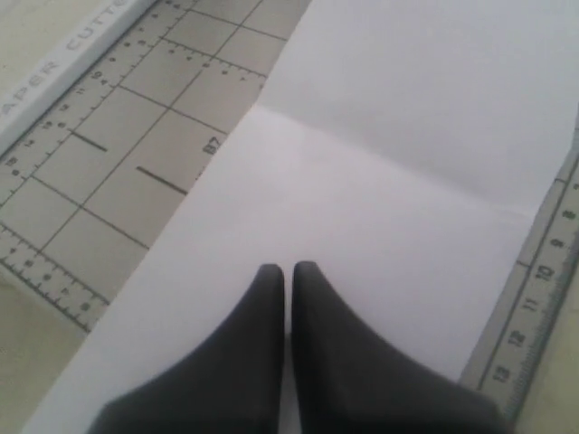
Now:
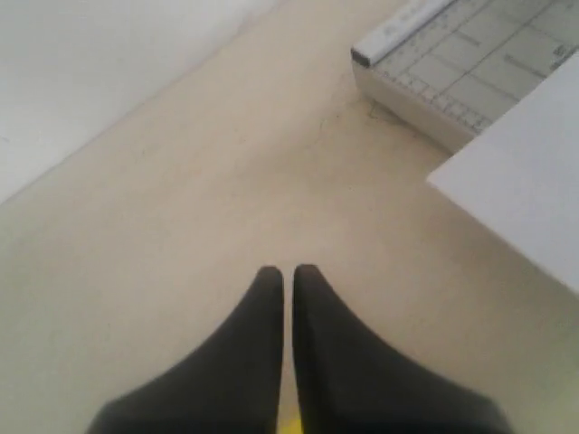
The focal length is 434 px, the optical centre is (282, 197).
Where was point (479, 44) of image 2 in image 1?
[104, 150]
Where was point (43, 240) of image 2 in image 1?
out of view
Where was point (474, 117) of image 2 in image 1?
[88, 286]
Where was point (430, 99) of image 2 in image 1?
[24, 262]
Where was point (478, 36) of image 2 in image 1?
[104, 136]
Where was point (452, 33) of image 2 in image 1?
[70, 135]
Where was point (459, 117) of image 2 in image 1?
[64, 292]
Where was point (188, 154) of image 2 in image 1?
out of view
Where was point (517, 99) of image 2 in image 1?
[151, 239]
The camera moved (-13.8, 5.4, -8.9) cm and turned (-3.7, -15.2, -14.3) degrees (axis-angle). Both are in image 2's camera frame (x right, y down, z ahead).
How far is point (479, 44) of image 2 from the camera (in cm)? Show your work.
Match in image 1: (104, 150)
Lens distortion: small
Corrected for the turn = (104, 150) rotated by (3.7, 15.2, 14.3) degrees = (245, 99)
Shift in x = 245 − 479 = -234 px
Pixels from centre = 245 − 282 = -37 px
Depth = (focal length × move right − pixels from centre × move ahead) ÷ shift = (434 × (-13.8) − (-37) × (-8.9)) ÷ (-234) = (-5989.2 − 329.3) ÷ (-234) = -6318.5 ÷ (-234) = 27.0 cm
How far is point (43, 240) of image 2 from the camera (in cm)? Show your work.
Match in image 1: out of view, so can't triangulate
Depth ≈ 34.5 cm
